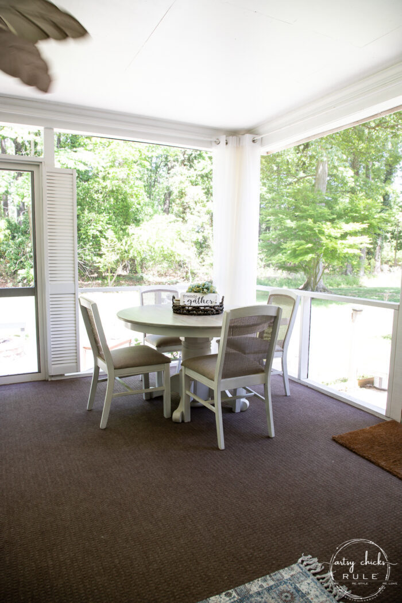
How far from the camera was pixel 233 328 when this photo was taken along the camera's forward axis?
95.9 inches

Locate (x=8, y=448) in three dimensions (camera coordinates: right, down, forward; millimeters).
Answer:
(-1241, 945, 2557)

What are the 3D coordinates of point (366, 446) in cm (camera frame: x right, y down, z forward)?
(109, 95, 261)

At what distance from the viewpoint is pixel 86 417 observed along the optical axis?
3066mm

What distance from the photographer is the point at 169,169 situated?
25.7 ft

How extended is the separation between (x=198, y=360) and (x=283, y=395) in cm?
117

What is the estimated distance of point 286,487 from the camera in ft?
7.10

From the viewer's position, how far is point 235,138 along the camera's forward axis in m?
4.29

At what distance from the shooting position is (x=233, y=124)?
420cm

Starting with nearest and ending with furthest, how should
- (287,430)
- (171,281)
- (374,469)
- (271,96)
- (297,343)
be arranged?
(374,469) < (287,430) < (271,96) < (297,343) < (171,281)

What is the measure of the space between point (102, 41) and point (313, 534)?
3031mm

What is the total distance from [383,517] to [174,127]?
3832 mm

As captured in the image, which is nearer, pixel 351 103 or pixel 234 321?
pixel 234 321

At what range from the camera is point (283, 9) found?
2139 millimetres

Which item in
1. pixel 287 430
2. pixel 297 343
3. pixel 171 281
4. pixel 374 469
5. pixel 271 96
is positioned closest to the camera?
pixel 374 469

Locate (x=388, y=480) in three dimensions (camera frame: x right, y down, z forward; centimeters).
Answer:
(106, 101, 225)

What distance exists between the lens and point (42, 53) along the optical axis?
8.50ft

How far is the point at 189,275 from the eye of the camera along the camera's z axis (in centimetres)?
788

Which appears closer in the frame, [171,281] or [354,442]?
[354,442]

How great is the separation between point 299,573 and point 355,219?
335 centimetres

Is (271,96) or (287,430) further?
(271,96)

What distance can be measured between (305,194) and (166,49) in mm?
2619

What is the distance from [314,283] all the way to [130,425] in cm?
241
